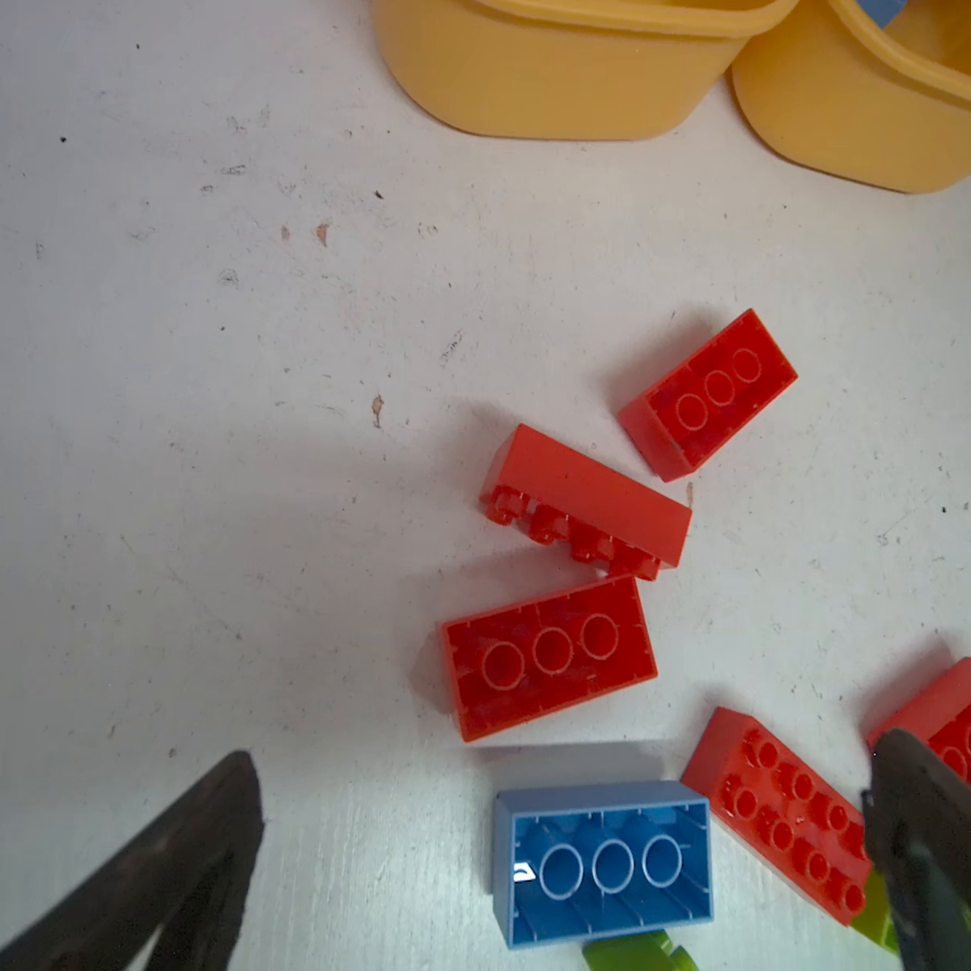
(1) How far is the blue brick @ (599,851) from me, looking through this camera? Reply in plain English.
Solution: From the viewpoint of this photo, the blue brick @ (599,851) is 158 millimeters away.
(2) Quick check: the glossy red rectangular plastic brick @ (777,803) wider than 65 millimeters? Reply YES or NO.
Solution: NO
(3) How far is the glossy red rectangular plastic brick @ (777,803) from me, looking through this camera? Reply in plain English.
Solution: The camera's distance to the glossy red rectangular plastic brick @ (777,803) comes out to 181 millimeters.
